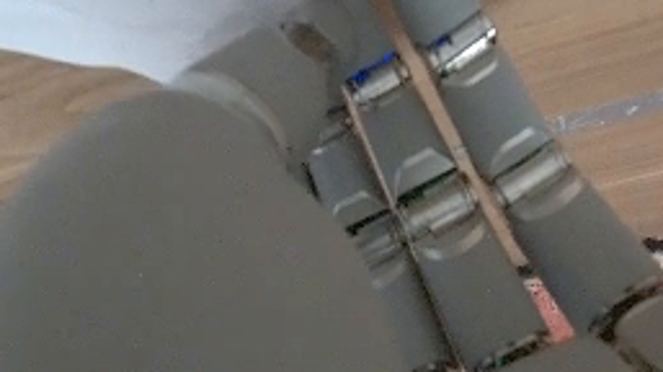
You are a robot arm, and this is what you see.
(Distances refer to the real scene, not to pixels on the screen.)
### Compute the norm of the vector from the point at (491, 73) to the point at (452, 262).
34 millimetres.

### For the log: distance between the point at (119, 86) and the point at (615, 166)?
252 millimetres.

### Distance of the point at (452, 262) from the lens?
112 millimetres.

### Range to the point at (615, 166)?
307 millimetres.

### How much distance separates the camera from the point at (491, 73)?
113 millimetres.

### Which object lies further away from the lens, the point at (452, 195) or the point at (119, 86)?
The point at (119, 86).

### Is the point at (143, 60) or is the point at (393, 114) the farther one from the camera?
The point at (143, 60).

